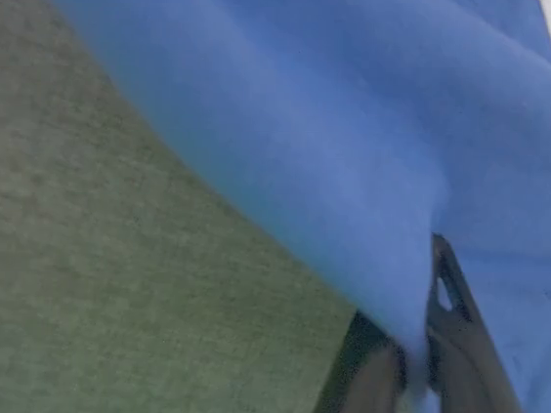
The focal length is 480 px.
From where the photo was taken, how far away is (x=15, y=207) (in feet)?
0.325

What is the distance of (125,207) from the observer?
0.107 m

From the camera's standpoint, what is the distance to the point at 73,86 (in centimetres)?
10.3

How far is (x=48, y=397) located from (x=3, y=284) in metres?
0.024

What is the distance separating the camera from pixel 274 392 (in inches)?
4.65

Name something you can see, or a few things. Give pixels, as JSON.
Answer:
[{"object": "garment", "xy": [322, 126]}]

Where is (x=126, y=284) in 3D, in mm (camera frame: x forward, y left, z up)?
(106, 29, -16)

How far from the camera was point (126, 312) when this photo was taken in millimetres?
106

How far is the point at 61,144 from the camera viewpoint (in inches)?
3.98

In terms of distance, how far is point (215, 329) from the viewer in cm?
11.4

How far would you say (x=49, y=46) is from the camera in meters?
0.102

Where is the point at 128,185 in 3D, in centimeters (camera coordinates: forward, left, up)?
(10.7, 2.9, 0.4)

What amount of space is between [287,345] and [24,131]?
0.227ft

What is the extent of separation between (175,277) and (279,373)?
3.4 centimetres

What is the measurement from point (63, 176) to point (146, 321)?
0.107ft
